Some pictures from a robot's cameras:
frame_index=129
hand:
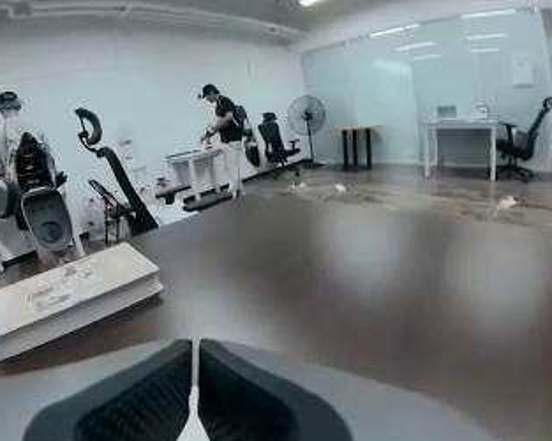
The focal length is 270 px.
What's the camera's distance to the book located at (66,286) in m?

Around 0.31 m.

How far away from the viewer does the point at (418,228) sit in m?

Around 0.50 m.

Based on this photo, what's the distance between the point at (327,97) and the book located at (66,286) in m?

Around 5.63 m.

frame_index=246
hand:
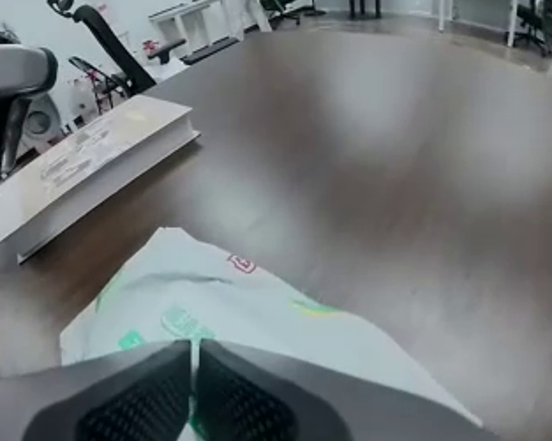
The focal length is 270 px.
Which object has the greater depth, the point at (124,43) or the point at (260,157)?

The point at (124,43).

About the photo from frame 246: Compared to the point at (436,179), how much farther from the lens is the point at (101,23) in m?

Around 0.41 m.

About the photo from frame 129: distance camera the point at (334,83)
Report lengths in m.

Around 4.98 m.

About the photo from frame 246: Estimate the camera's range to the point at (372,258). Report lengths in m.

Around 0.19 m.

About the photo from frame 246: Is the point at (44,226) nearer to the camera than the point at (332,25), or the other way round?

The point at (44,226).

